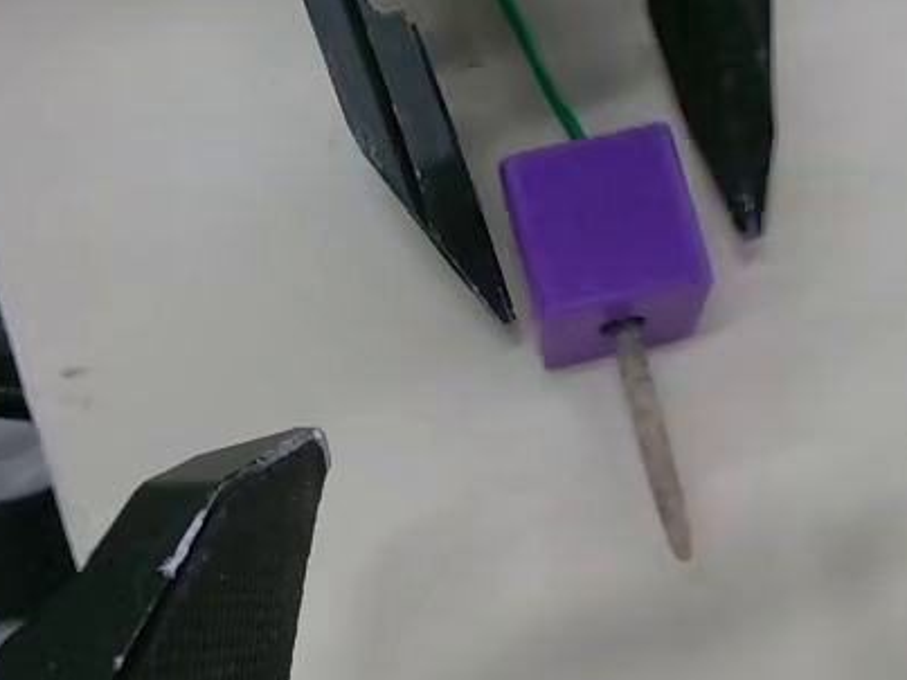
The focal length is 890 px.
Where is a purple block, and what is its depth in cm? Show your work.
Location: (602, 210)
Edges: (587, 140), (627, 316)
Size in pixels = √((627 - 587)² + (316 - 140)²) = 180 px
Physical size ≈ 2.9 cm
Depth = focal length × physical size / size in pixels = 890 × 2.9 / 180 = 14.3 cm
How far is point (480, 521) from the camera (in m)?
0.150
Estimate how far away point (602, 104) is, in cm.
17.3
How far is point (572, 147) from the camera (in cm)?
14.4
